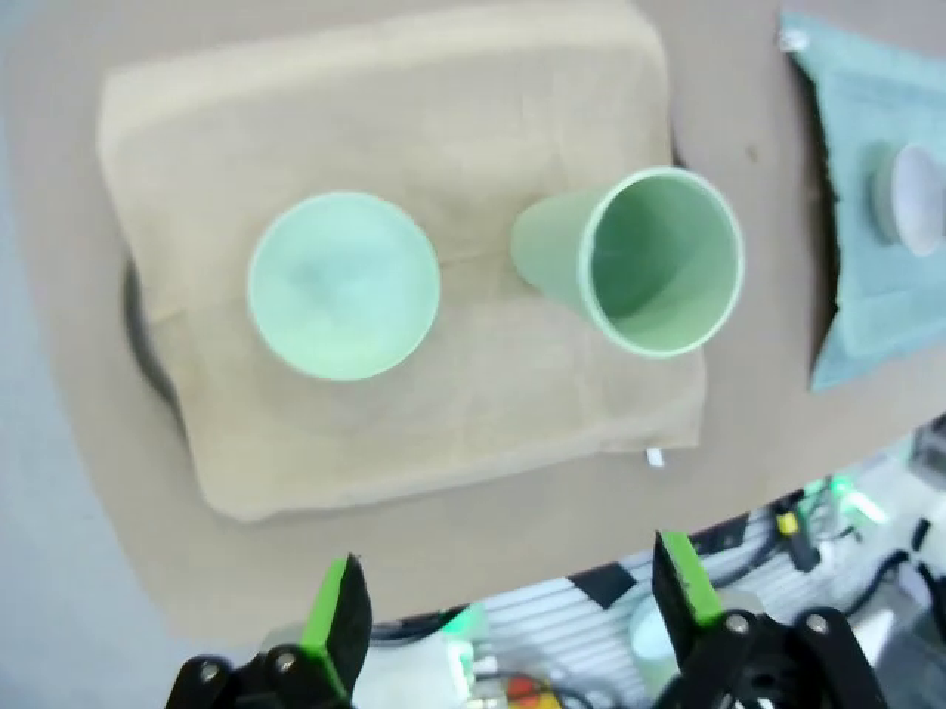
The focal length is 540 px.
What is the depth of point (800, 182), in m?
0.416
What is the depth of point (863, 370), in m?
0.492
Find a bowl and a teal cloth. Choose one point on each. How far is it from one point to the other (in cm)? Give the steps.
Bowl: pixel (343, 294), depth ≈ 35.6 cm
Teal cloth: pixel (878, 92), depth ≈ 38.9 cm
Offset across the image ≈ 56.1 cm
Depth offset = 38.9 - 35.6 = 3.3 cm
Distance = sqrt(offset across the image^2 + depth offset^2) = sqrt(56.1^2 + 3.3^2) = 56.2 cm
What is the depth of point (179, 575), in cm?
39.9
